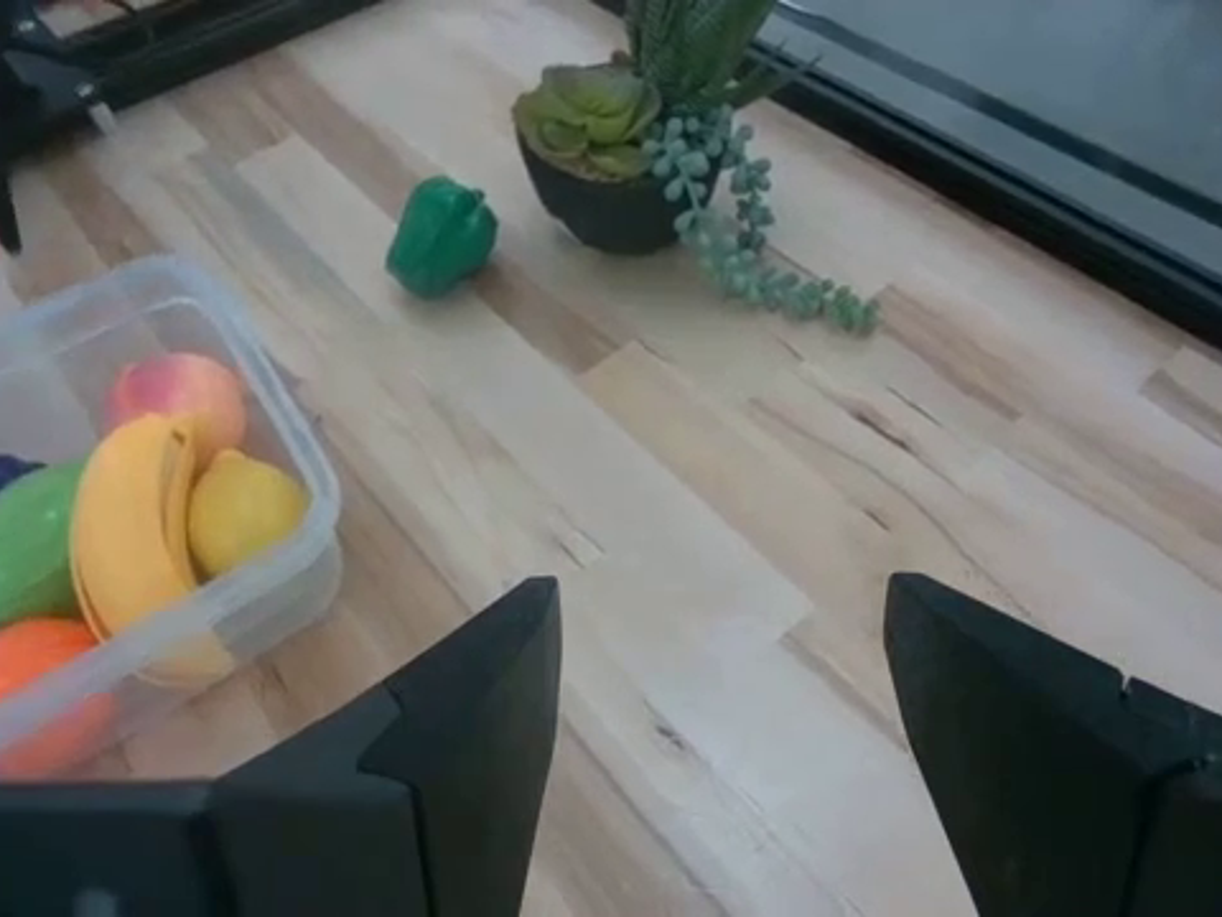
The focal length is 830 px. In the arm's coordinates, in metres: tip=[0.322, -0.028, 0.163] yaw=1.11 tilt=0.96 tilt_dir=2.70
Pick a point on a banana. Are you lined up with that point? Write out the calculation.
Banana: pixel (131, 531)
Spot straight below the gripper: (695, 853)
Error right in the picture ≈ -0.184 m
Error up in the picture ≈ 0.088 m
Picture right, in the arm's axes = (cos(yaw), sin(yaw)) = (cos(1.11), sin(1.11)) = (0.445, 0.896)
Picture up, in the arm's axes = (-sin(yaw), cos(yaw)) = (-0.896, 0.445)
Move = error right × picture right + error up × picture up = -0.184 × (0.445, 0.896) + 0.088 × (-0.896, 0.445) = (-0.161, -0.126) m
New position = tip + move = (0.322, -0.028) + (-0.161, -0.126) = (0.161, -0.154) m
Distance to move = √((-0.161)² + (-0.126)²) = 0.204 m
Lined up (within 0.02 m)? 0.204 ≥ 0.02, so no
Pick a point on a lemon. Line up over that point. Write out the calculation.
Lemon: pixel (245, 505)
Spot straight below the gripper: (695, 853)
Error right in the picture ≈ -0.157 m
Error up in the picture ≈ 0.107 m
Picture right, in the arm's axes = (cos(yaw), sin(yaw)) = (cos(1.11), sin(1.11)) = (0.445, 0.896)
Picture up, in the arm's axes = (-sin(yaw), cos(yaw)) = (-0.896, 0.445)
Move = error right × picture right + error up × picture up = -0.157 × (0.445, 0.896) + 0.107 × (-0.896, 0.445) = (-0.166, -0.093) m
New position = tip + move = (0.322, -0.028) + (-0.166, -0.093) = (0.156, -0.121) m
Distance to move = √((-0.166)² + (-0.093)²) = 0.190 m
Already lined up (within 0.02 m)? 0.190 ≥ 0.02, so no
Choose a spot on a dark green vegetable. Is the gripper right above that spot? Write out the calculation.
Dark green vegetable: pixel (441, 230)
Spot straight below the gripper: (695, 853)
Error right in the picture ≈ -0.110 m
Error up in the picture ≈ 0.259 m
Picture right, in the arm's axes = (cos(yaw), sin(yaw)) = (cos(1.11), sin(1.11)) = (0.445, 0.896)
Picture up, in the arm's axes = (-sin(yaw), cos(yaw)) = (-0.896, 0.445)
Move = error right × picture right + error up × picture up = -0.110 × (0.445, 0.896) + 0.259 × (-0.896, 0.445) = (-0.281, 0.017) m
New position = tip + move = (0.322, -0.028) + (-0.281, 0.017) = (0.041, -0.011) m
Distance to move = √((-0.281)² + 0.017²) = 0.282 m
Lined up (within 0.02 m)? 0.282 ≥ 0.02, so no
